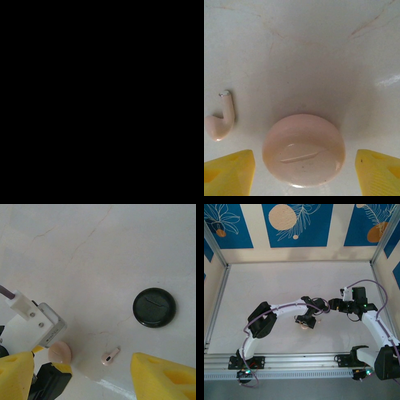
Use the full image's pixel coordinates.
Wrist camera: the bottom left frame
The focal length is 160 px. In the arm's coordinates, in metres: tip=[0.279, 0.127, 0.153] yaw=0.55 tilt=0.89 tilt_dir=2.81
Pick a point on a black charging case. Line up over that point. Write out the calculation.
Black charging case: at (154, 307)
Where the gripper would land: (151, 344)
Offset right in the picture ≈ 0.013 m
Offset up in the picture ≈ 0.044 m
Picture right, in the arm's axes = (cos(yaw), sin(yaw)) = (cos(0.55), sin(0.55)) = (0.853, 0.523)
Picture up, in the arm's axes = (-sin(yaw), cos(yaw)) = (-0.523, 0.853)
Move = offset right · picture right + offset up · picture up = 0.013 · (0.853, 0.523) + 0.044 · (-0.523, 0.853) = (-0.012, 0.044) m
Target = tip + move = (0.279, 0.127) + (-0.012, 0.044) = (0.267, 0.171) m
Distance to move = √((-0.012)² + 0.044²) = 0.046 m
Lined up to begin with (within 0.02 m)? 0.046 ≥ 0.02, so no
